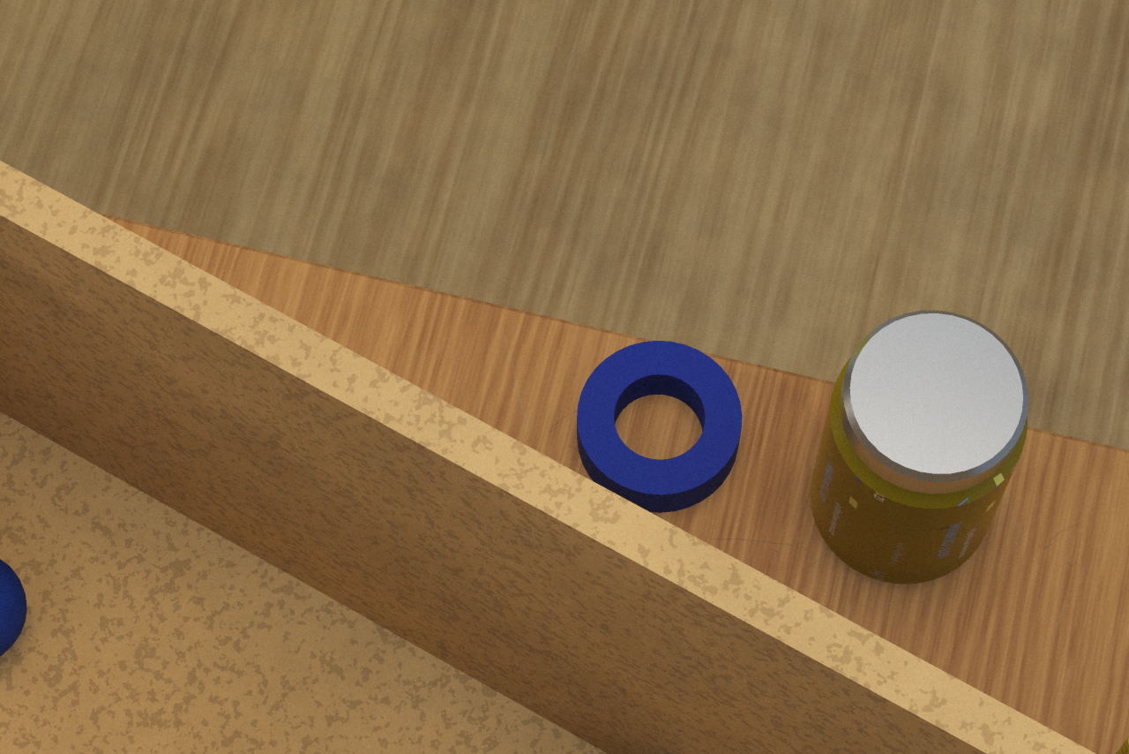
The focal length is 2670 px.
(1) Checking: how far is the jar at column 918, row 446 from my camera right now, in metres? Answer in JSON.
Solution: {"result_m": 0.839}
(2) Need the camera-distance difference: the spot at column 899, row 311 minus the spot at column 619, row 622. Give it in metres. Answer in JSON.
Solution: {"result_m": 0.986}
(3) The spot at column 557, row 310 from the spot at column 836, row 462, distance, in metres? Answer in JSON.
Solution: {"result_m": 0.887}
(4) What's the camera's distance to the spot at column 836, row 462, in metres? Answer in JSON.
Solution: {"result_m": 0.869}
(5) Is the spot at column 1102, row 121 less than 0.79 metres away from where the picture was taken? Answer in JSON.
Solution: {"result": false}
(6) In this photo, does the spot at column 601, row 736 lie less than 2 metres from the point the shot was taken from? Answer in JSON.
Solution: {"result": true}
